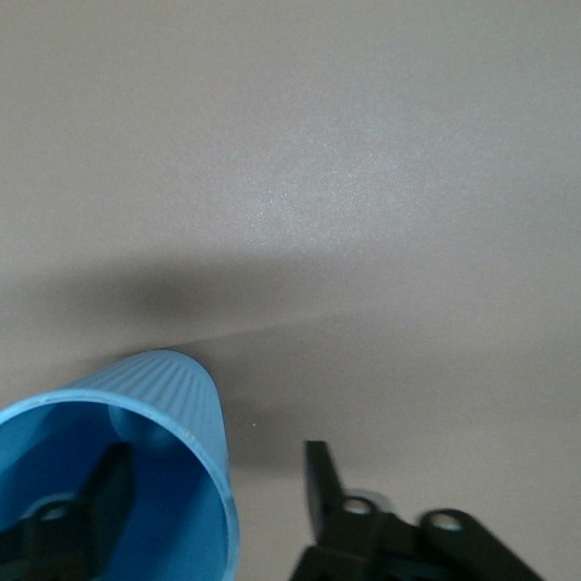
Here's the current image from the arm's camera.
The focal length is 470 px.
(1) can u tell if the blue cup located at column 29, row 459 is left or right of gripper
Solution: Pretty sure it's left.
